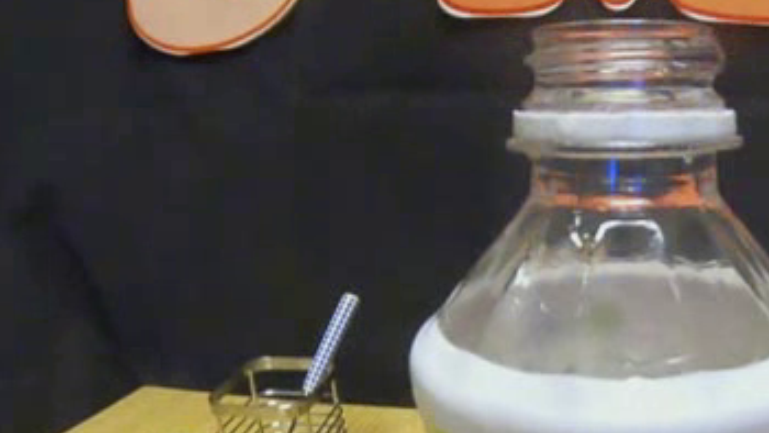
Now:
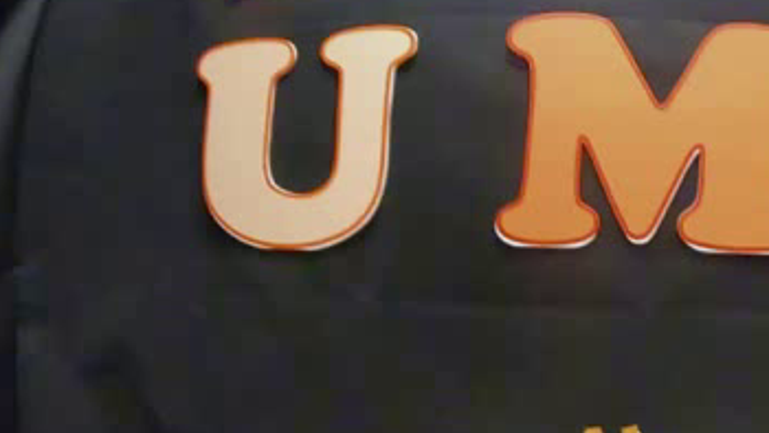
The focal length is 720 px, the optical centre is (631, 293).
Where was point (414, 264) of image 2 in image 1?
[349, 59]
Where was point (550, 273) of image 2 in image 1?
[507, 52]
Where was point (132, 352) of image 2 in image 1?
[49, 199]
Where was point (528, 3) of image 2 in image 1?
out of view
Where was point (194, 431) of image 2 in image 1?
[110, 284]
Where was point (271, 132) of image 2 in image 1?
out of view
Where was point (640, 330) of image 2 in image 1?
hidden
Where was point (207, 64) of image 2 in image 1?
out of view
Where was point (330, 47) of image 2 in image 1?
out of view
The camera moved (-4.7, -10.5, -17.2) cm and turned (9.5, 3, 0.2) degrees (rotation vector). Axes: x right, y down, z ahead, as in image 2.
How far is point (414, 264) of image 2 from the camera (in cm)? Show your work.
Same point in image 1: (349, 59)
Lens distortion: too large to triangulate
Depth ≈ 74.7 cm
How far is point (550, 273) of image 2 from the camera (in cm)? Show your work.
Same point in image 1: (507, 52)
Lens distortion: too large to triangulate
Depth ≈ 74.9 cm
